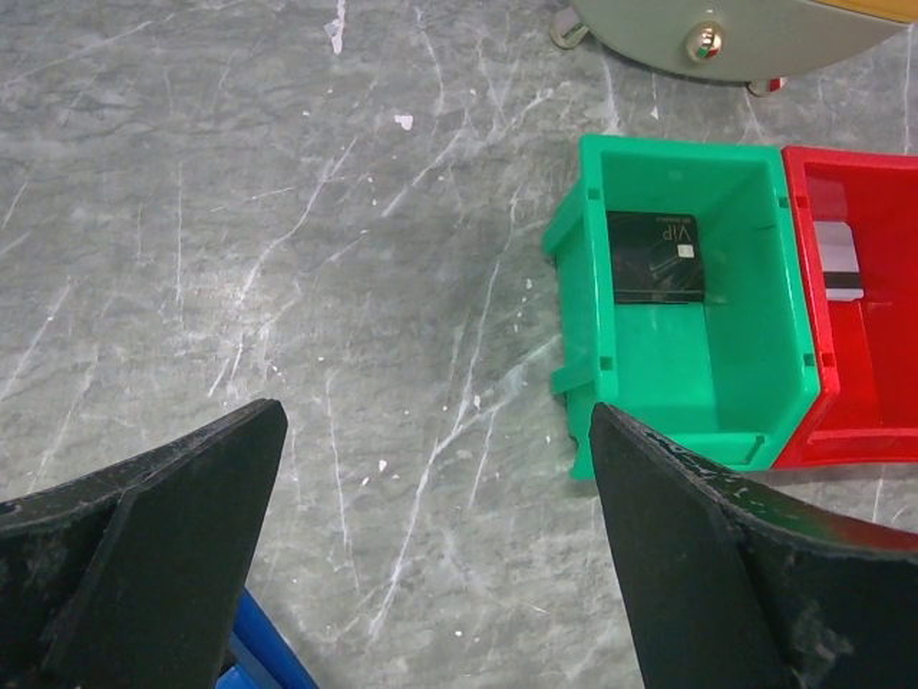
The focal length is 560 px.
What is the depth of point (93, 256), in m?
0.325
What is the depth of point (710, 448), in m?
0.311
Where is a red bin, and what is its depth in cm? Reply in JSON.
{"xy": [884, 208], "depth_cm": 37.2}
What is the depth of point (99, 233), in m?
0.328
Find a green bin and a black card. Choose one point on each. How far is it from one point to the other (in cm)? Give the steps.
Green bin: at (715, 372), depth ≈ 36.3 cm
Black card: at (657, 269), depth ≈ 36.7 cm
Gap in the image plane ≈ 7.6 cm
Depth gap = 36.7 - 36.3 = 0.4 cm
Distance = sqrt(gap in the image plane^2 + depth gap^2) = sqrt(7.6^2 + 0.4^2) = 7.6 cm
